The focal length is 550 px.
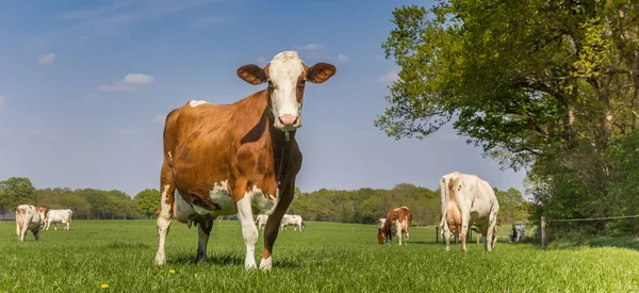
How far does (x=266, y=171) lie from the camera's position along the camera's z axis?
6.77m

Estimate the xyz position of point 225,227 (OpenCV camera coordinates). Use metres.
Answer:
(-10.38, 8.91, 60.75)

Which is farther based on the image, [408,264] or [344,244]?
[344,244]

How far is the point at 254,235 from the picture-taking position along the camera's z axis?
677 centimetres

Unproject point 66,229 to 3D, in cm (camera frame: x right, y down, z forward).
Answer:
(-2256, 741, 4922)

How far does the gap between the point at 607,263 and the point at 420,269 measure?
454 centimetres

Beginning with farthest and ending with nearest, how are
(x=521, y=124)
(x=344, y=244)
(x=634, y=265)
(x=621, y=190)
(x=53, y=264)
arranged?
(x=521, y=124) > (x=344, y=244) > (x=621, y=190) > (x=634, y=265) > (x=53, y=264)

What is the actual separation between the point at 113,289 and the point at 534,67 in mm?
21659

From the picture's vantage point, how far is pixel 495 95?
26578 mm

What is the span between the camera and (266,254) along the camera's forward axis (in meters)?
7.07

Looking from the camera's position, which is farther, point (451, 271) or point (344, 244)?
point (344, 244)

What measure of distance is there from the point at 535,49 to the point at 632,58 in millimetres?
3772

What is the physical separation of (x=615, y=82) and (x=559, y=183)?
5.80 metres

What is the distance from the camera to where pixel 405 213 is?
3281 cm

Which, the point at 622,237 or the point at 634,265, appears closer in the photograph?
the point at 634,265

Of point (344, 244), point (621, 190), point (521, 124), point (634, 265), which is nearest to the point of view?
point (634, 265)

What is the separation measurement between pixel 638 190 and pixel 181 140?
1567cm

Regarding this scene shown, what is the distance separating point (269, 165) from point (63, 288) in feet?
8.66

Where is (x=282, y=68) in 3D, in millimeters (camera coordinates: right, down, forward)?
(-443, -936, 6645)

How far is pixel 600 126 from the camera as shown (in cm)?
2470

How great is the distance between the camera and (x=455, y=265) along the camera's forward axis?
8391 mm

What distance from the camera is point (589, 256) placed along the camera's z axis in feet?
41.6

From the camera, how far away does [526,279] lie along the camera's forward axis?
655 cm
